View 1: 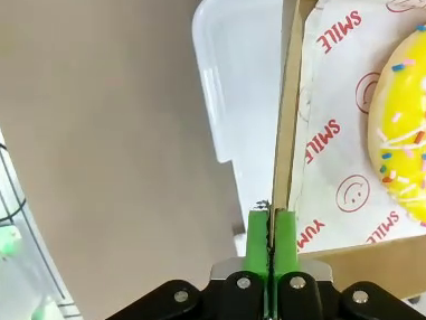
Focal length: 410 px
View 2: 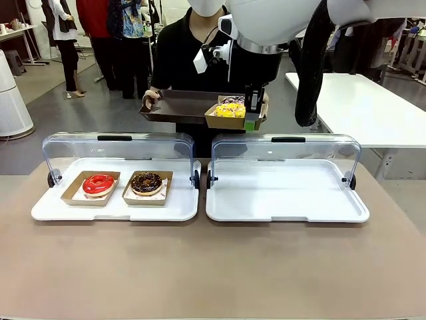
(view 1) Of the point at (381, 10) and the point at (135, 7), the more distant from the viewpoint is the point at (135, 7).
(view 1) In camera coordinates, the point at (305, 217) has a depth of seven inches.
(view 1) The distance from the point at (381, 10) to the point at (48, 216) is eighteen inches.
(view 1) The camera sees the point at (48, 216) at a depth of nineteen inches.
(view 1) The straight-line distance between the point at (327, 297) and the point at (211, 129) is fourteen inches.
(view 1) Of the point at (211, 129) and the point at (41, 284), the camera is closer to the point at (211, 129).
